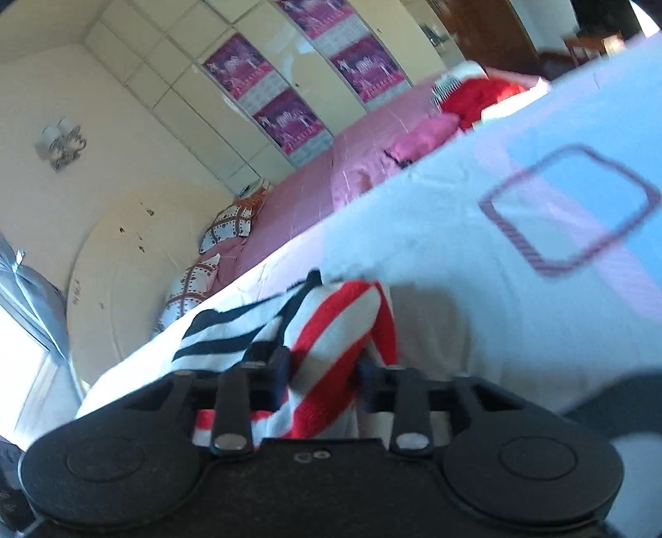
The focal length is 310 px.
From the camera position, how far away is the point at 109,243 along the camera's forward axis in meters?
1.311

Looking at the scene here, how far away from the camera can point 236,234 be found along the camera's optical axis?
5.421 ft

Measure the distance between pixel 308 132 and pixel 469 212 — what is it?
91.27 inches

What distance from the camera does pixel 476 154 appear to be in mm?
252

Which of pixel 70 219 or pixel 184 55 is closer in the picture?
pixel 70 219

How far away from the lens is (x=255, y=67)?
185.8 centimetres

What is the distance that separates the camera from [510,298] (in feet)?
0.498

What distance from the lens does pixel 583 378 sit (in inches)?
3.87

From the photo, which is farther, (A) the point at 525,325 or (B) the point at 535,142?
(B) the point at 535,142

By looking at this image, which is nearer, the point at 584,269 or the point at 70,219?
the point at 584,269

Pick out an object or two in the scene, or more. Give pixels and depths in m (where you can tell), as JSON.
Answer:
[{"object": "garment", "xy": [331, 331]}, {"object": "white sheet", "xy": [455, 231], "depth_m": 0.214}]

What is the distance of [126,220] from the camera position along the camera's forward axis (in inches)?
57.48

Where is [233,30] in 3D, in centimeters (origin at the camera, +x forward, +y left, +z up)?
(163.3, 67.8, 187.2)

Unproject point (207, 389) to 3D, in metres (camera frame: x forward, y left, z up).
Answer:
(0.081, 0.034, -0.030)

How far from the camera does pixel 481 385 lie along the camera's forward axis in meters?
0.076

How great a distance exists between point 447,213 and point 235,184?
8.393 feet

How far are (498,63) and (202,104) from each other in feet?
8.915
